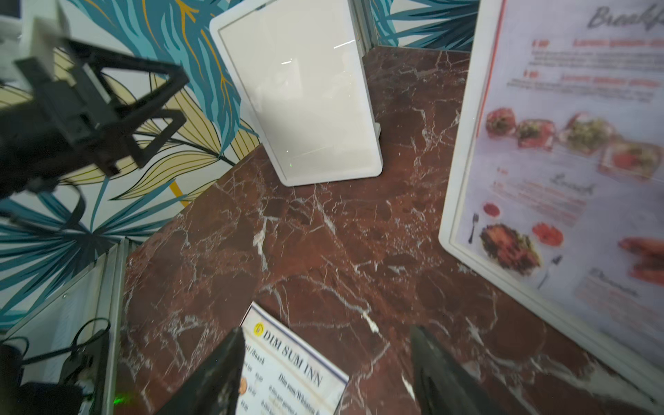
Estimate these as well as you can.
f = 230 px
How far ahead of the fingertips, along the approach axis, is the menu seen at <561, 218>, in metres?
0.057

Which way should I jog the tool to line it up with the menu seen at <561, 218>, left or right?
right

